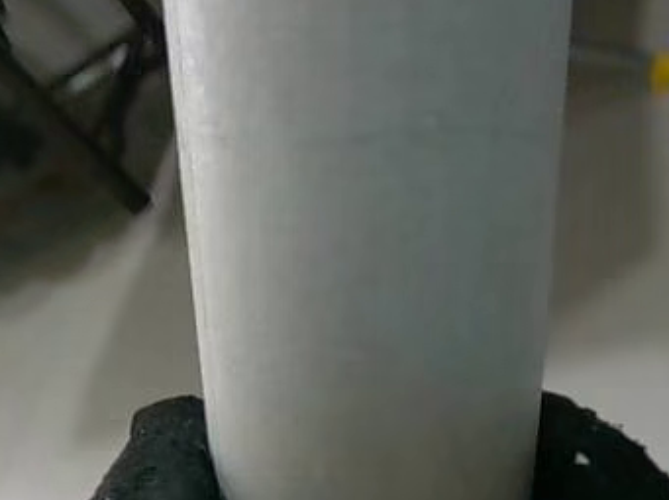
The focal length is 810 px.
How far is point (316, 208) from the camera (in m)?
0.061
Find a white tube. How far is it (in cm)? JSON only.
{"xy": [369, 38], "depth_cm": 5.7}
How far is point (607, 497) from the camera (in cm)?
6.8
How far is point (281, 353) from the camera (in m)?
0.066
